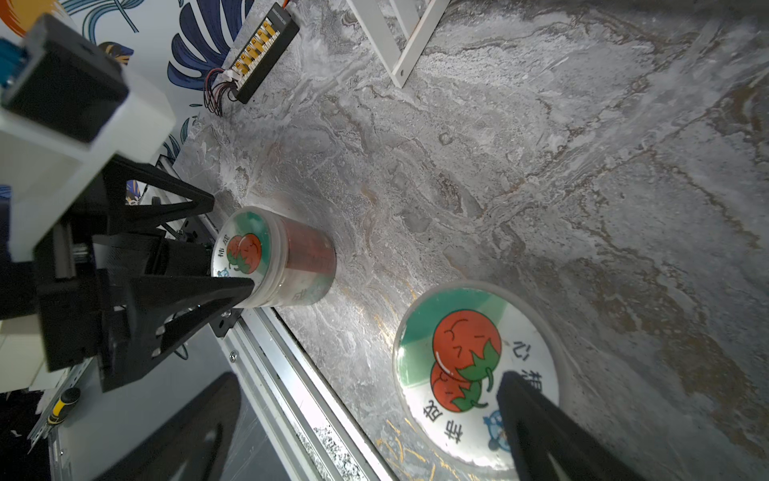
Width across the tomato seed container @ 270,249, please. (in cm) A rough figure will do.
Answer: That'd be about 7 centimeters.
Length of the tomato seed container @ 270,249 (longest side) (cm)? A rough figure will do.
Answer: Approximately 11 centimeters.
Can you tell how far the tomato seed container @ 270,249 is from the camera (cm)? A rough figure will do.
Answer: 21 centimeters or so.
